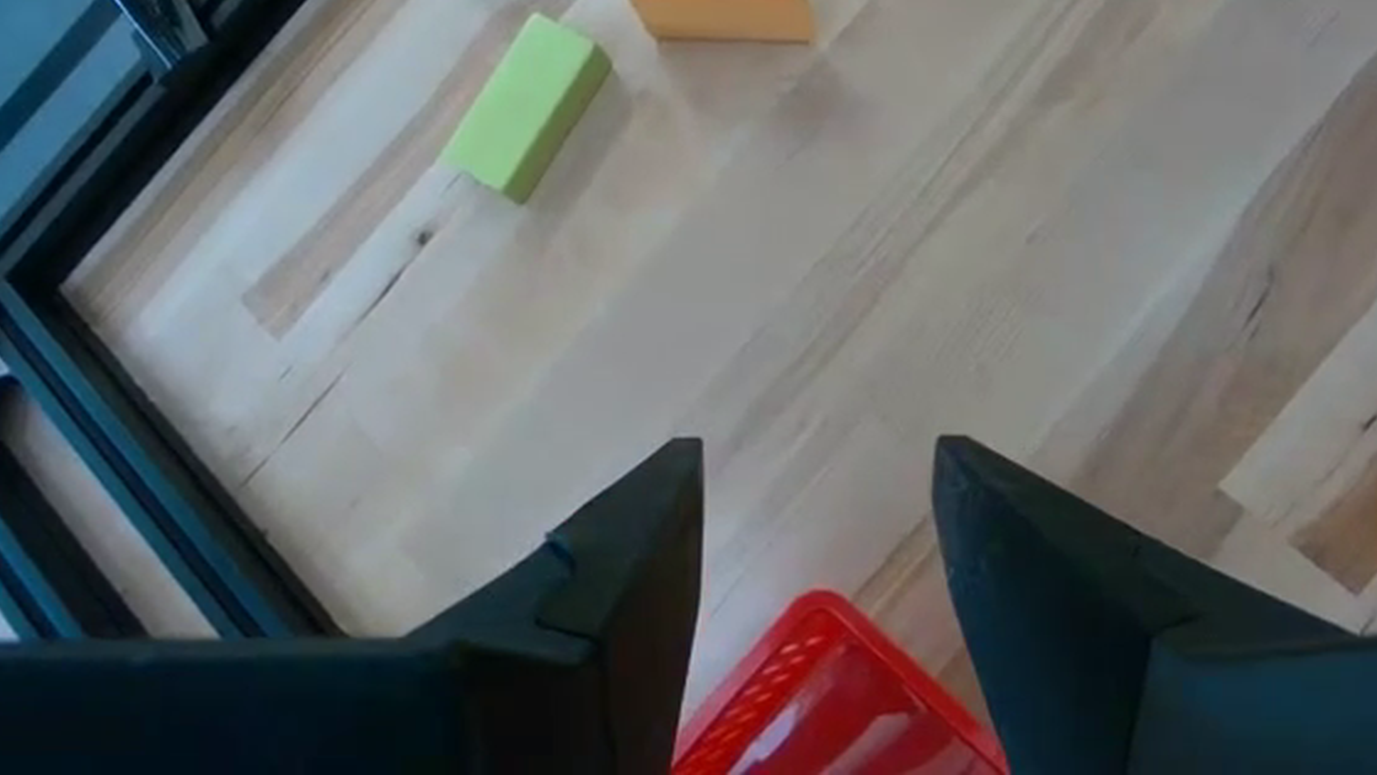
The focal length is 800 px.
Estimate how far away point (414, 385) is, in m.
0.282
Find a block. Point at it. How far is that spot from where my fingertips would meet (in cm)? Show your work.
Where the fingertips would meet: pixel (829, 479), depth ≈ 11.0 cm
Block: pixel (556, 65), depth ≈ 27.7 cm
Forward = object depth − fingertip depth = 27.7 − 11.0 = 16.7 cm
Right of the fingertips ≈ -7.9 cm
Down from the fingertips ≈ -11.5 cm
Total distance = √(forward² + right² + down²) = √(16.7² + (-7.9)² + (-11.5)²) = 21.8 cm
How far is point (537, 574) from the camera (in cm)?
6.7
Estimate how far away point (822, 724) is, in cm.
22.8
